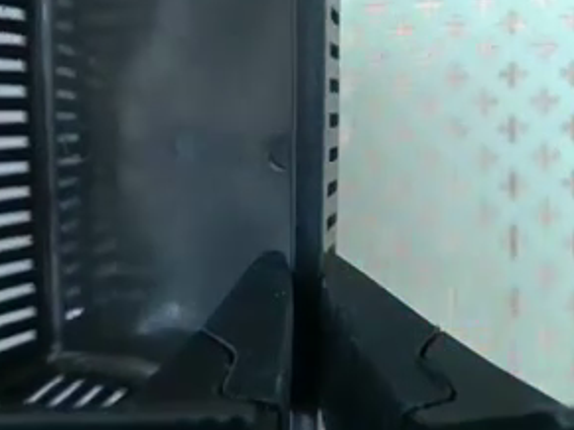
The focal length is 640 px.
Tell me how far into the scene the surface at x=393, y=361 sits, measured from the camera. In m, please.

0.069

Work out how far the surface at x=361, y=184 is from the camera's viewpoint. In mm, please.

349

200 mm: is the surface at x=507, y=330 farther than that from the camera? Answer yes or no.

yes

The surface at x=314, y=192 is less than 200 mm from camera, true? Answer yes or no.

yes

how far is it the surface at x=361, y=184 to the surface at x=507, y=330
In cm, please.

10.2

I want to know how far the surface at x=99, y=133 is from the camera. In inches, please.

8.3

